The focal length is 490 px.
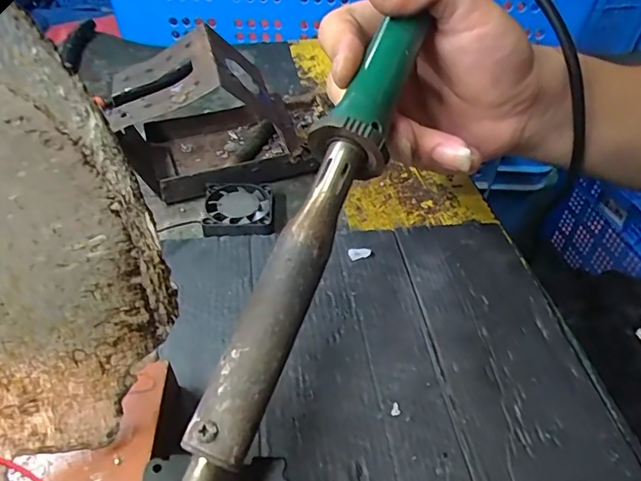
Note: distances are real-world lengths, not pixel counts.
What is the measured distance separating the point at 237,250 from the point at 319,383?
0.09m

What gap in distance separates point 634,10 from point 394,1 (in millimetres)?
2367

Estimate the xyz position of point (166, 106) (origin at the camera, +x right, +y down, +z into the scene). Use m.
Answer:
(-0.083, -0.073, 0.264)

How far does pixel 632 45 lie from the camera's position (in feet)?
7.05

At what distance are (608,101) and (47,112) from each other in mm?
291

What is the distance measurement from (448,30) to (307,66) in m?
0.24

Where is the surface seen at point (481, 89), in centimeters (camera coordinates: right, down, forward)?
(7.8, -7.4, 23.8)

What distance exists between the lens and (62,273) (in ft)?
0.50

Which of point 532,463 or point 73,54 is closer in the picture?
point 532,463

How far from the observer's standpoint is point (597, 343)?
358 mm

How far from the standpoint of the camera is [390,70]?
20.7 centimetres

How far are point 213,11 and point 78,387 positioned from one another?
499mm

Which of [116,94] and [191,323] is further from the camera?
[116,94]

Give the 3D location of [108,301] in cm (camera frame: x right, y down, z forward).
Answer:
(-7.2, 2.0, 16.5)

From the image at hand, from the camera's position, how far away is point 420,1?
0.677 feet

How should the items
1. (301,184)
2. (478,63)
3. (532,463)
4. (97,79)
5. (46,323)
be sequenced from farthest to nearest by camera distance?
(97,79), (301,184), (478,63), (532,463), (46,323)

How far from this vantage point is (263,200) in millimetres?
298

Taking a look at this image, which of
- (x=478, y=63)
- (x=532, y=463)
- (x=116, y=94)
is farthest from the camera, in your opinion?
(x=116, y=94)

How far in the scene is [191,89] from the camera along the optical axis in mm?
263

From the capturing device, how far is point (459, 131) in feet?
0.84

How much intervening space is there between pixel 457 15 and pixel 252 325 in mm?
162

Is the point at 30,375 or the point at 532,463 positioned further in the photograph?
the point at 532,463

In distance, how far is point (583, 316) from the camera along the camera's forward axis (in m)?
0.39
